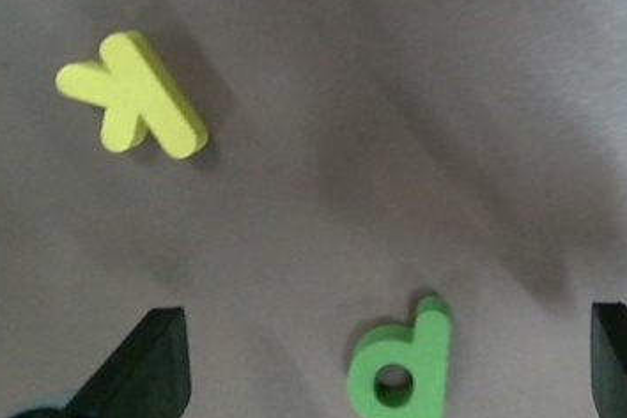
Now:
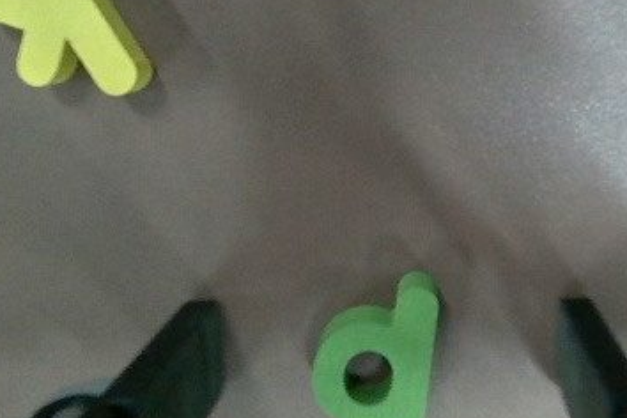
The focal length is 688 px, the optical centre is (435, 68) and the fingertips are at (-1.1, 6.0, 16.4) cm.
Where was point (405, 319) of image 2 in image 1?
[423, 337]
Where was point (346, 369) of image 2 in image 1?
[375, 378]
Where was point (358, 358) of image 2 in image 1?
[385, 369]
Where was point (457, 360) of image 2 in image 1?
[470, 369]
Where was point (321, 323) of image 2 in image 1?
[354, 340]
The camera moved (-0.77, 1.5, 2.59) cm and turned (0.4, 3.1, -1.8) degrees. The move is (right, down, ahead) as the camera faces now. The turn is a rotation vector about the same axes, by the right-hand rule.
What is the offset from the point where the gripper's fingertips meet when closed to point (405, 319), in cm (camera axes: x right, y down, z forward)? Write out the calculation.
Same point in image 1: (423, 337)
Lens distortion: small
Corrected for the turn = (423, 337) rotated by (-0.4, -3.1, 1.8) degrees = (377, 342)
Shift in x = 377 - 405 = -28 px
Pixels from centre = 377 - 435 = -58 px
Depth = (focal length * move right - pixels from centre * move ahead) / shift = (688 * (-0.77) - (-58) * 2.59) / (-28) = (-529.76 - (-150.22)) / (-28) = -379.54 / (-28) = 13.6 cm
Right of the camera = (x - centre x) * depth / focal length = (405 - 435) * 13.6 / 688 = -0.6 cm
Down from the camera = (y - centre y) * depth / focal length = (319 - 68) * 13.6 / 688 = 5.0 cm
Offset = (right, down, depth) - fingertips = (-0.6, 5.0, 13.6) - (-1.1, 6.0, 16.4) = (0.5, -1.0, -2.8) cm
Between the fingers? maybe
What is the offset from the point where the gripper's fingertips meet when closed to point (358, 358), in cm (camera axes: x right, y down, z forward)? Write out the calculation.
Same point in image 1: (385, 369)
Lens distortion: small
Corrected for the turn = (385, 369) rotated by (-0.4, -3.1, 1.8) degrees = (338, 374)
Shift in x = 338 - 358 = -20 px
Pixels from centre = 338 - 435 = -97 px
Depth = (focal length * move right - pixels from centre * move ahead) / shift = (688 * (-0.77) - (-97) * 2.59) / (-20) = (-529.76 - (-251.23)) / (-20) = -278.53 / (-20) = 13.9 cm
Right of the camera = (x - centre x) * depth / focal length = (358 - 435) * 13.9 / 688 = -1.6 cm
Down from the camera = (y - centre y) * depth / focal length = (358 - 68) * 13.9 / 688 = 5.9 cm
Offset = (right, down, depth) - fingertips = (-1.6, 5.9, 13.9) - (-1.1, 6.0, 16.4) = (-0.5, -0.1, -2.5) cm
Between the fingers? yes
